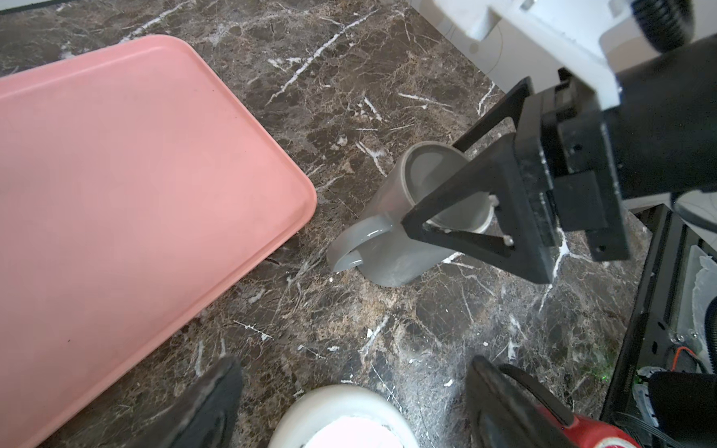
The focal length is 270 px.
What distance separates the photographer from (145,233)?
229 mm

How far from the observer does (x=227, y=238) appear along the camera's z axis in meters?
0.25

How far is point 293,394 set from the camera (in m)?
0.22

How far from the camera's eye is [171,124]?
270 mm

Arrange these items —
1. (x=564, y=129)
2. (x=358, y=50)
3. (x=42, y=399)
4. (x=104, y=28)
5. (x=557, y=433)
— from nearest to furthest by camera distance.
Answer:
(x=557, y=433), (x=564, y=129), (x=42, y=399), (x=104, y=28), (x=358, y=50)

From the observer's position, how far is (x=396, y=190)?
0.19m

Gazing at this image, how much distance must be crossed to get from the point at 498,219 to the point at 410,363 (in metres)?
0.18

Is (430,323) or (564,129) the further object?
(430,323)

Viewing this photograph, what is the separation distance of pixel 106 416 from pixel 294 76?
35.2 cm

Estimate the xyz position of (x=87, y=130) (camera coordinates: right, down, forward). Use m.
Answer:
(-0.254, -0.082, 0.246)

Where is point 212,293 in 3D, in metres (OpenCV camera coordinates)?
(-0.123, 0.054, 0.226)

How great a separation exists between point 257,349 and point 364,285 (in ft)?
0.35

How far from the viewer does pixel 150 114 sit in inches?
10.54

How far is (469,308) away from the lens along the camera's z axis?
29.2 cm

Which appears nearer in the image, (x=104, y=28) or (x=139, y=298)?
(x=139, y=298)

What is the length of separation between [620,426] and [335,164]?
386 mm

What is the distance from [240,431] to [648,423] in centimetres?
38.9

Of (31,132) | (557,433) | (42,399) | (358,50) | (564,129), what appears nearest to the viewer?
(557,433)

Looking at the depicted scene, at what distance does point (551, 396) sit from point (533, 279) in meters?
0.14

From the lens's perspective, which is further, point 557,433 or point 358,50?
point 358,50

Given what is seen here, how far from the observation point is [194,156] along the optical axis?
0.27 m

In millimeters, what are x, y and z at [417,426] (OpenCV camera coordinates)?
(50, 162, 238)

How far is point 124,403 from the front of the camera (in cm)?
19.1
